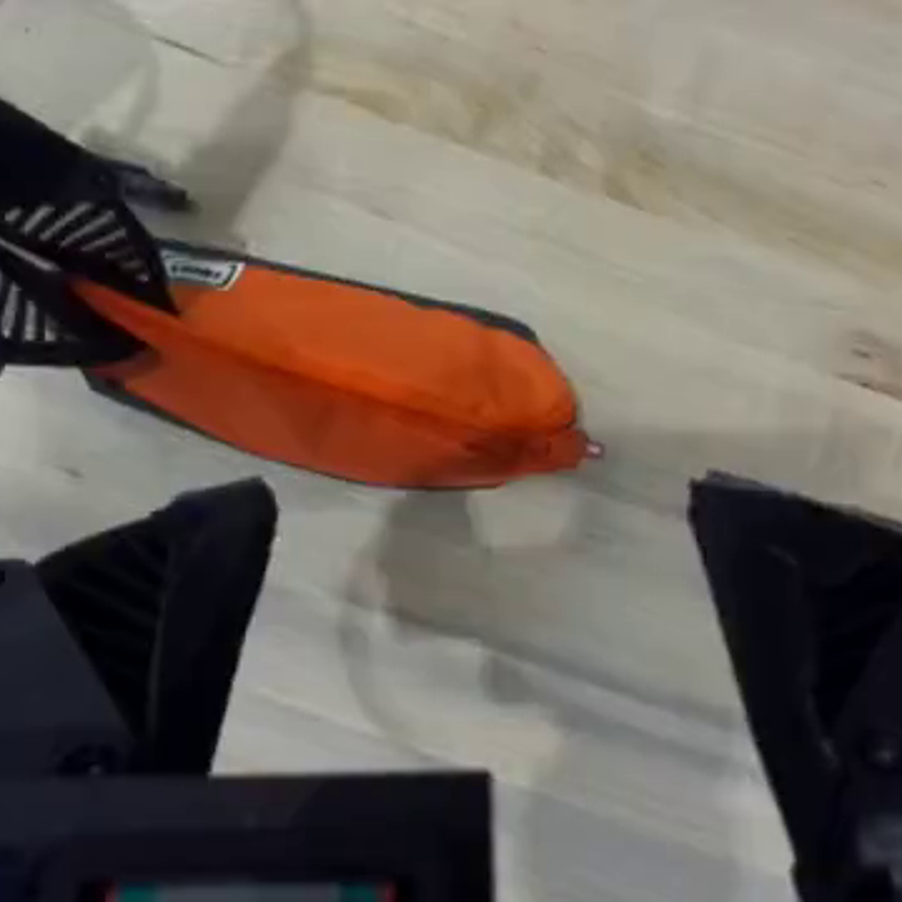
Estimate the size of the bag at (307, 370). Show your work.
Physical size ≈ 18.7 cm
Edges: (127, 329), (584, 435)
Size in pixels = √((584 − 127)² + (435 − 329)²) = 469 px
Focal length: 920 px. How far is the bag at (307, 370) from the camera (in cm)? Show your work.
Distance from the camera = focal length × physical size / size in pixels = 920 × 18.7 / 469 = 36.7 cm
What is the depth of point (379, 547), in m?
0.441
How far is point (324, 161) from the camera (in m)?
0.443
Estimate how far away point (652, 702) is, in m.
0.442
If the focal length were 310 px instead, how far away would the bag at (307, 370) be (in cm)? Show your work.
Distance from the camera = focal length × physical size / size in pixels = 310 × 18.7 / 469 = 12.4 cm
